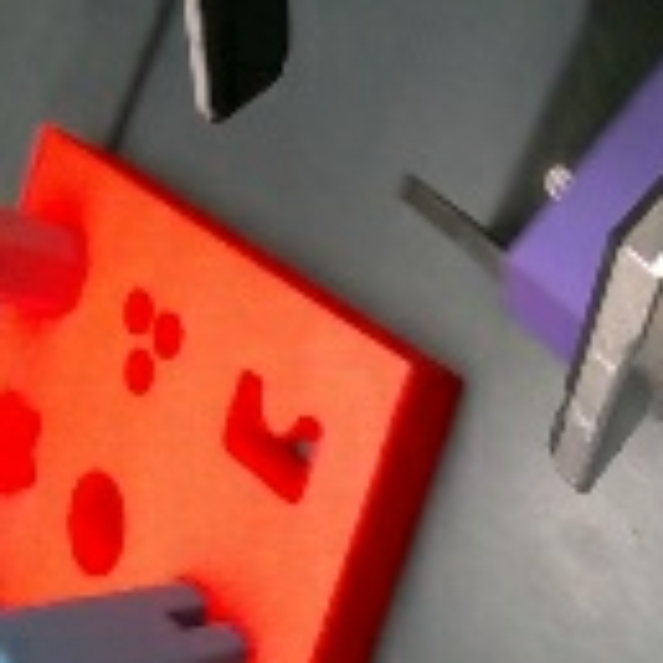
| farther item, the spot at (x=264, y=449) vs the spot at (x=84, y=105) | the spot at (x=84, y=105) |
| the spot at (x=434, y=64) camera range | 35.0 cm |
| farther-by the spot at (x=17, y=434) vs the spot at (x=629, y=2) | 9.3 cm |
